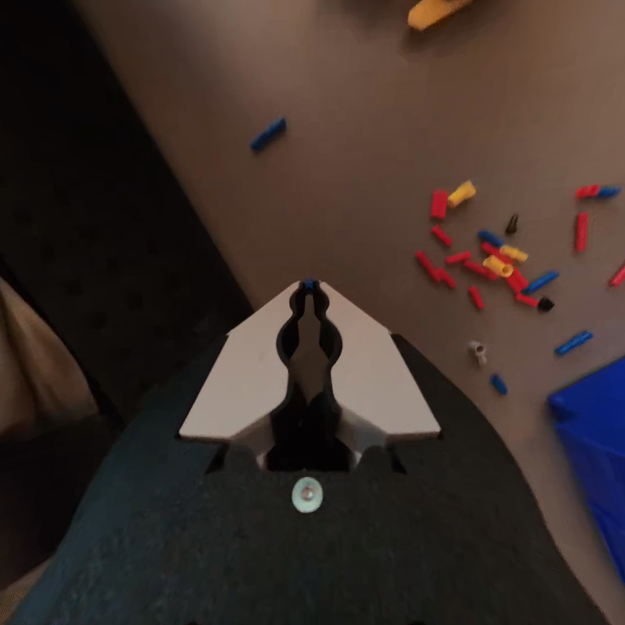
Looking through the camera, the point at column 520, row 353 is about 18.3 centimeters away.
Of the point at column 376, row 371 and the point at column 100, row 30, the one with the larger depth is the point at column 100, row 30.
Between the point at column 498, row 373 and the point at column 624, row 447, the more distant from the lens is the point at column 498, row 373.
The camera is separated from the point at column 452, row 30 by 15.1 centimeters.
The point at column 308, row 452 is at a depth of 18.2 centimeters.
